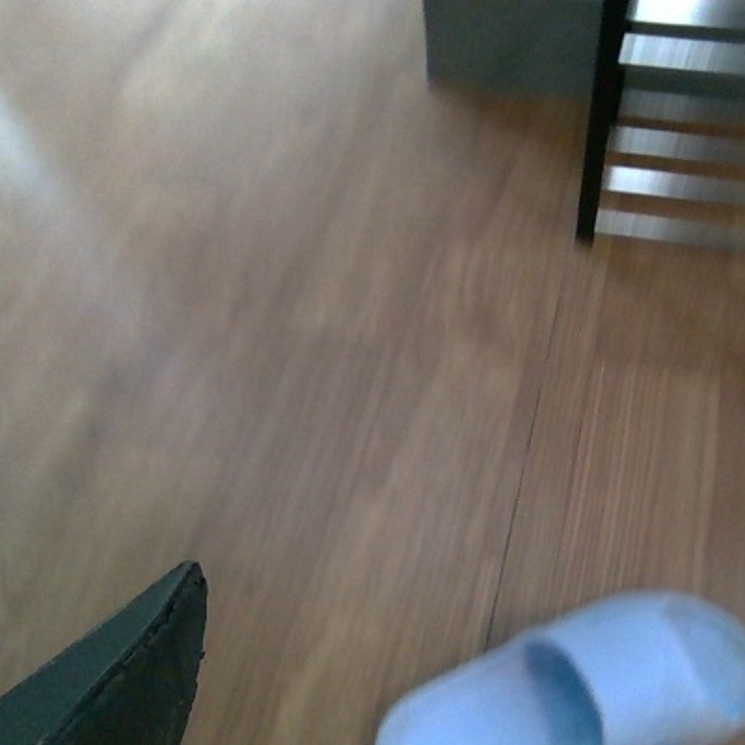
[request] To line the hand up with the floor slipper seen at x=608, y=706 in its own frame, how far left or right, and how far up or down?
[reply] Go 3 in to the right and 11 in down.
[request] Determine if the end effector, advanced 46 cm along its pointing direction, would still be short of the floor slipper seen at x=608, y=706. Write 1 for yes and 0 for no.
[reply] 0
